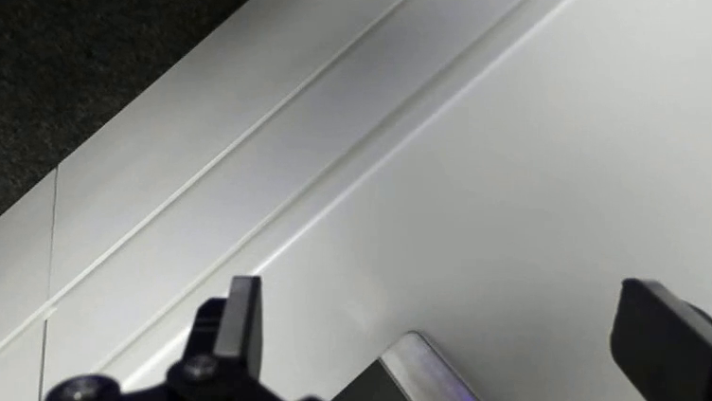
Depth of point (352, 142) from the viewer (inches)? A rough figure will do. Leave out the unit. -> 22
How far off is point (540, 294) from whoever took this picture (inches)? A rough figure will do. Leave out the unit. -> 24
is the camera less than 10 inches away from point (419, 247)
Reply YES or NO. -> NO
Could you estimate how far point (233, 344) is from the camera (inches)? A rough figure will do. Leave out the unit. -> 5
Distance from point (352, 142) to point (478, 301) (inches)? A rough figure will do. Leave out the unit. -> 7
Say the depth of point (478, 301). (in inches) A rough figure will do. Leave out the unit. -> 23
